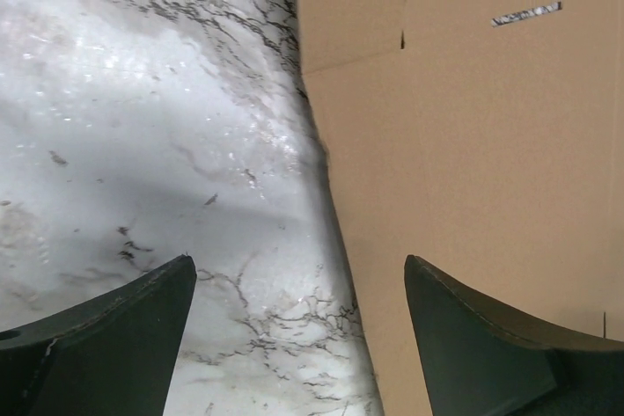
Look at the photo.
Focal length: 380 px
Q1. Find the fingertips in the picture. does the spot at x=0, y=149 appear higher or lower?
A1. Higher.

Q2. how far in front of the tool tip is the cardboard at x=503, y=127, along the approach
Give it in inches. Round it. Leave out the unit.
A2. 4

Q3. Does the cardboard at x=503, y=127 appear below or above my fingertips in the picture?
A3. Above.

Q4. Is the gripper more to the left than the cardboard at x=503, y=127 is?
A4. Yep.

